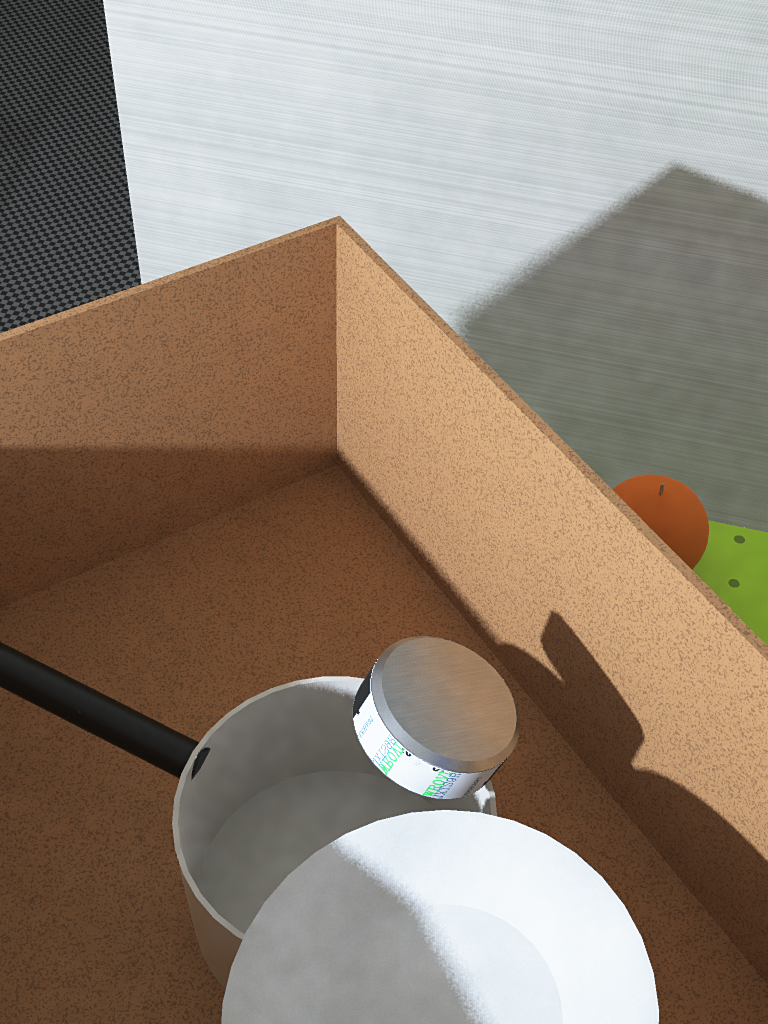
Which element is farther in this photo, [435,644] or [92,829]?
[92,829]

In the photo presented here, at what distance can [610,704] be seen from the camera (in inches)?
31.26

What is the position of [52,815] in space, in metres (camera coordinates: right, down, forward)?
(-0.198, 0.181, 0.822)

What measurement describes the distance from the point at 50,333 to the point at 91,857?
0.306 m

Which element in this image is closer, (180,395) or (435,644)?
(435,644)

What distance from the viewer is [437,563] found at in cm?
93.2

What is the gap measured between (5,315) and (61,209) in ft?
1.128

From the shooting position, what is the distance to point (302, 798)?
829mm

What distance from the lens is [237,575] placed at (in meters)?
0.950

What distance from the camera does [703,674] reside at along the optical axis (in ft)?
2.278

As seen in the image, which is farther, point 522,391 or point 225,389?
point 522,391

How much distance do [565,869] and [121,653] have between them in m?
0.363

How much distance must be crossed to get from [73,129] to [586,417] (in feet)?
6.602

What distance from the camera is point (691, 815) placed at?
0.762 metres

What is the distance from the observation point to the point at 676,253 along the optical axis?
1215 millimetres

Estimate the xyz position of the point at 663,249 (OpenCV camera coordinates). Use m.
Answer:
(0.247, -0.232, 1.216)

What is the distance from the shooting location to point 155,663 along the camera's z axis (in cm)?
89.8
